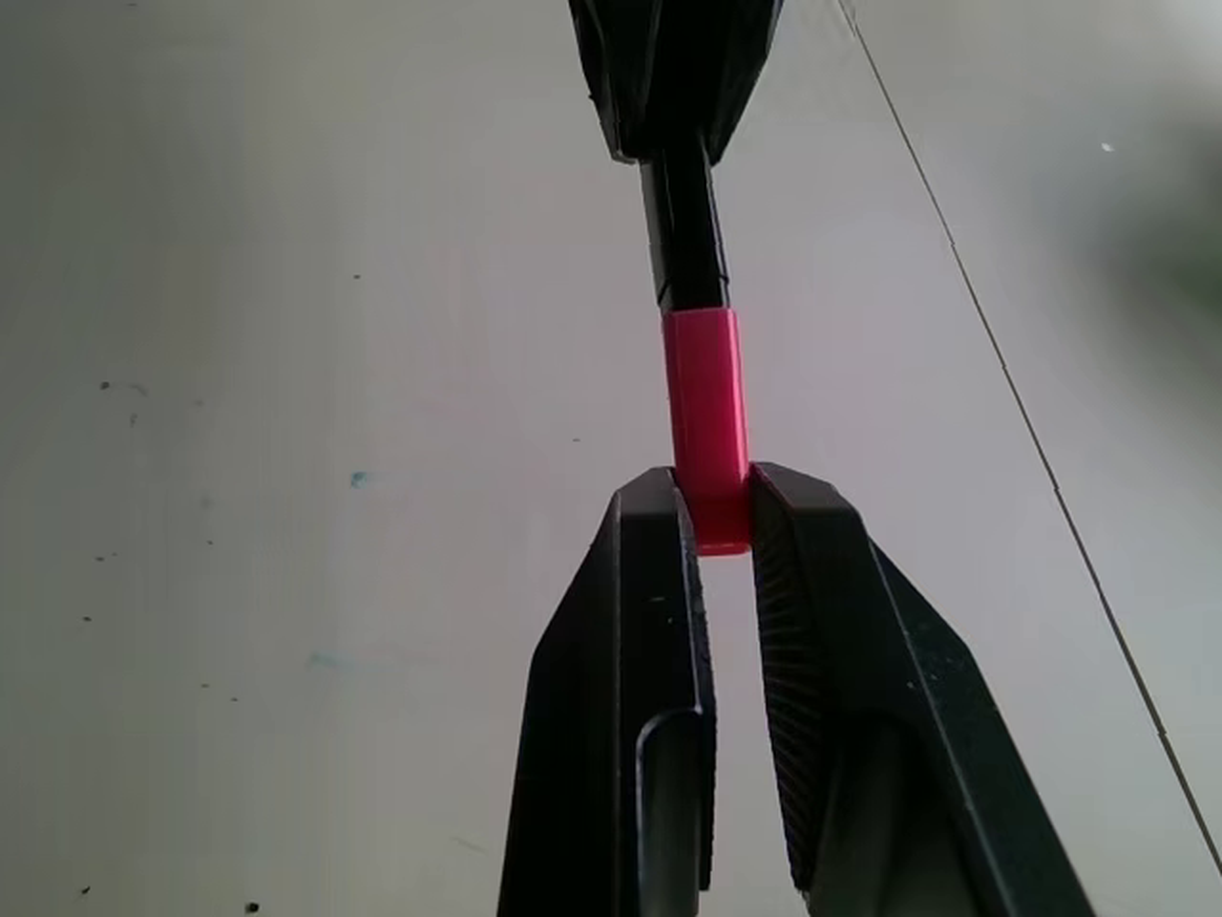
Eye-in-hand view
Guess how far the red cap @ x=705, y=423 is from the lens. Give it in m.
0.099 metres or so.

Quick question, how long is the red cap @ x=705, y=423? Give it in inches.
About 1.3 inches.

